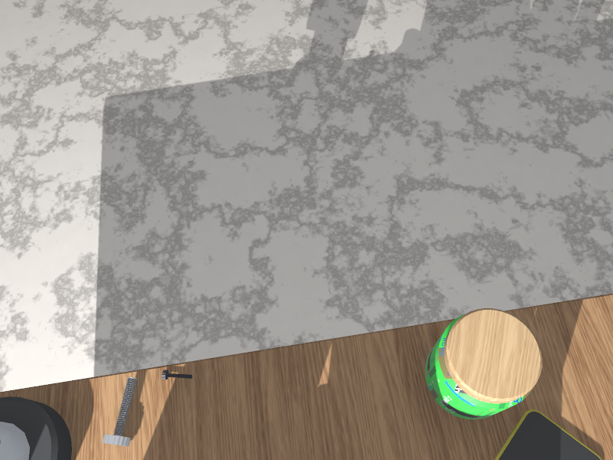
Report the depth value at the bolt located at (174, 375). Report lengths in inches. Digits only.

20.2

Check which of the jar located at (483, 364) and the spot at pixel (421, 363) is farther from the camera.

spot at pixel (421, 363)

Does the spot at pixel (69, 458) lie beyond 9 inches of the camera? (Y/N)

Y

Let me know the depth of the spot at pixel (464, 367). Report lengths in inches. Digits only.

16.0

For the log: distance between the jar located at (483, 364) and the bolt located at (174, 375)? Report lengths in inches. Digits only.

11.5

Tell me how far into the scene the spot at pixel (25, 222) sits, measured from the camera. Report lengths in inches. Digits only.

62.5

Estimate how far from the lens the spot at pixel (609, 188) is. Report lengths in inches. Digits only.

59.9

